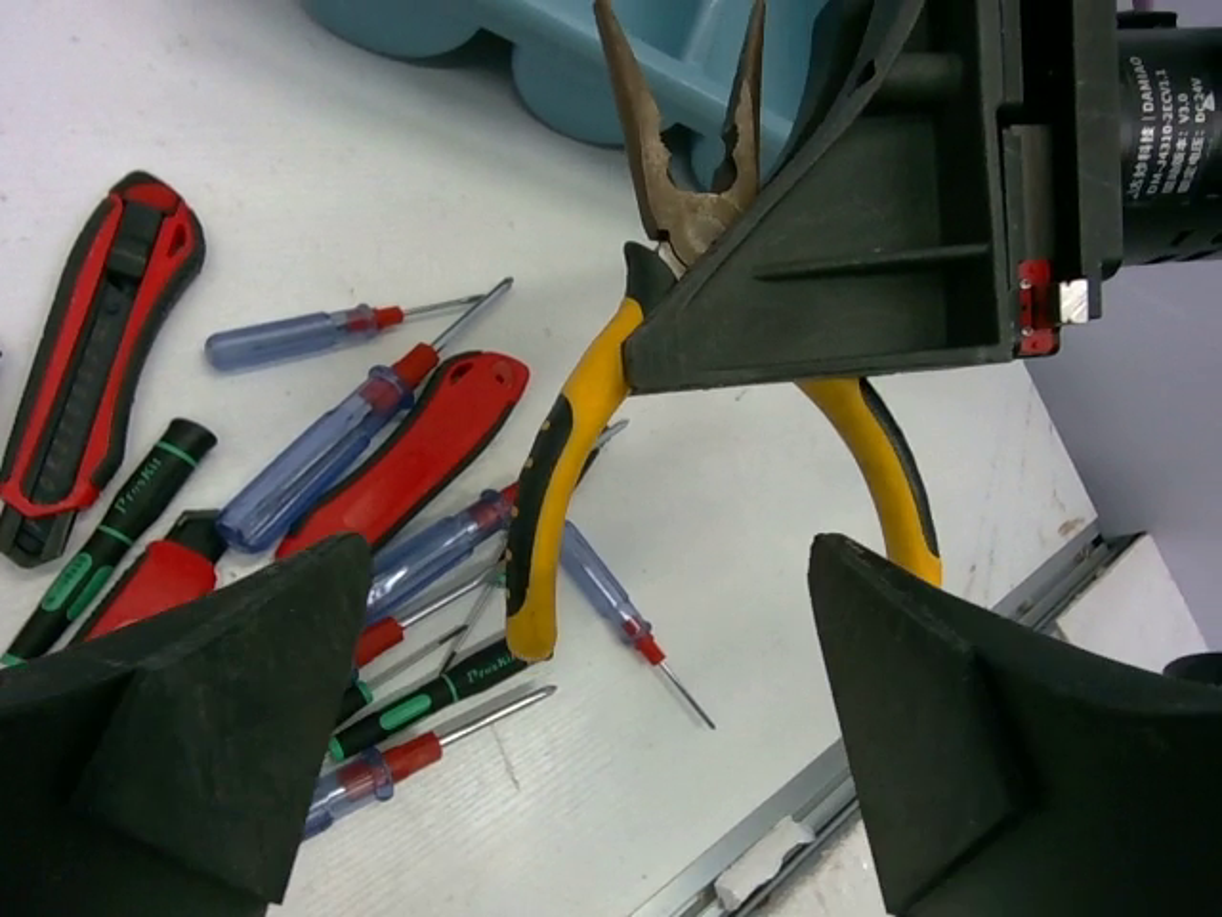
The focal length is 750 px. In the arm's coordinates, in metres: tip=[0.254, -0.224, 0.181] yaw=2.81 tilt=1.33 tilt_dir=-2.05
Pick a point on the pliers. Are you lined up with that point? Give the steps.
Pliers: pixel (684, 220)
Spot straight below the gripper: (370, 662)
Error right in the image: about 0.017 m
Error up in the image: about 0.078 m
Image right, in the arm's axes = (cos(yaw), sin(yaw)) = (cos(2.81), sin(2.81)) = (-0.946, 0.326)
Image up, in the arm's axes = (-sin(yaw), cos(yaw)) = (-0.326, -0.946)
Move = error right * image right + error up * image up = 0.017 * (-0.946, 0.326) + 0.078 * (-0.326, -0.946) = (-0.042, -0.068) m
Goal = tip + move = (0.254, -0.224) + (-0.042, -0.068) = (0.212, -0.292) m
Length of the move = sqrt((-0.042)^2 + (-0.068)^2) = 0.080 m
Lined up (within 0.02 m)? 0.080 >= 0.02, so no
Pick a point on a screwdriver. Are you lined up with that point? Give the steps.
Screwdriver: pixel (583, 564)
Spot straight below the gripper: (370, 662)
Error right in the image: about 0.094 m
Error up in the image: about 0.052 m
Image right, in the arm's axes = (cos(yaw), sin(yaw)) = (cos(2.81), sin(2.81)) = (-0.946, 0.326)
Image up, in the arm's axes = (-sin(yaw), cos(yaw)) = (-0.326, -0.946)
Move = error right * image right + error up * image up = 0.094 * (-0.946, 0.326) + 0.052 * (-0.326, -0.946) = (-0.106, -0.019) m
Goal = tip + move = (0.254, -0.224) + (-0.106, -0.019) = (0.148, -0.243) m
Length of the move = sqrt((-0.106)^2 + (-0.019)^2) = 0.108 m
Lined up (within 0.02 m)? 0.108 >= 0.02, so no
